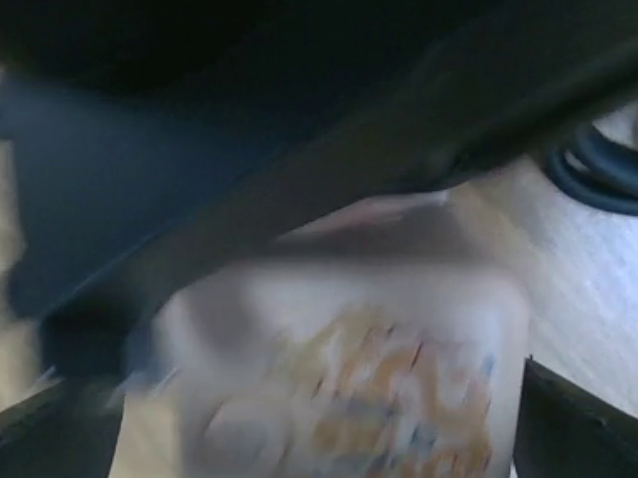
Q1. Tell me how far into the scene pixel (580, 376) sits, measured from the camera. Answer in m.
A1. 0.182

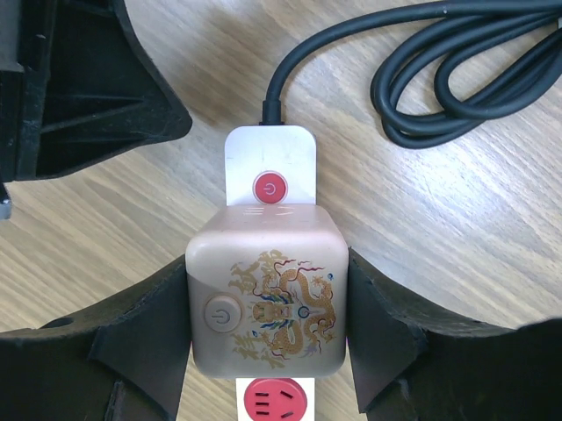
Q2. Tell me how far into the scene pixel (323, 148) sits, measured from the camera. Answer in m.
A2. 0.197

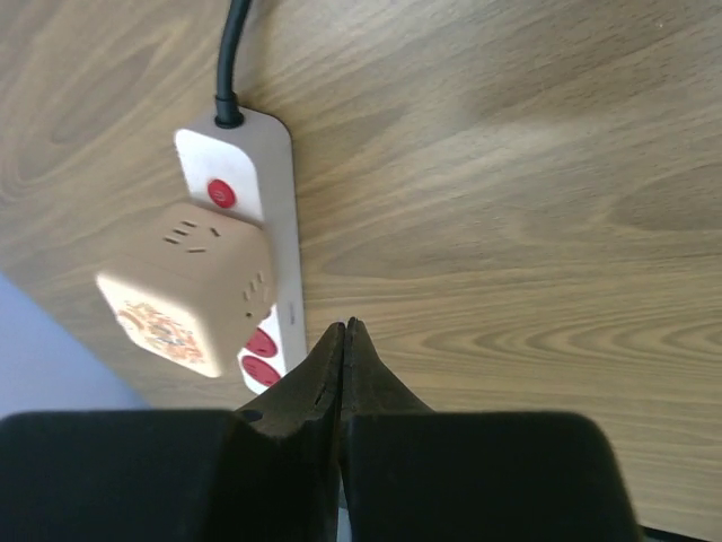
Q3. Tell me how far into the scene pixel (360, 294) sits, measured from the camera. Answer in m.
A3. 0.266

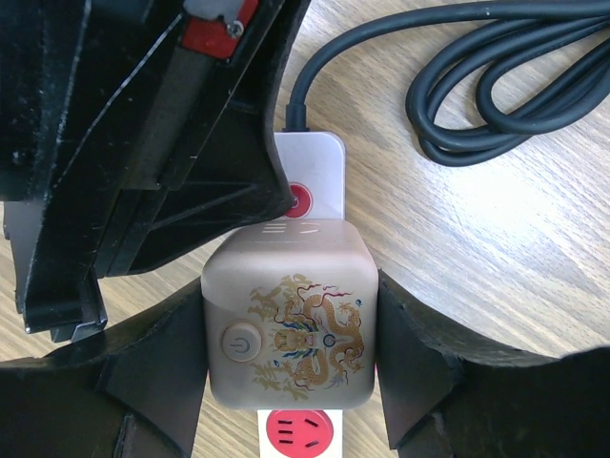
Q4. Tell me how far into the scene pixel (419, 218) sits, measured from the camera. Answer in m.
A4. 0.196

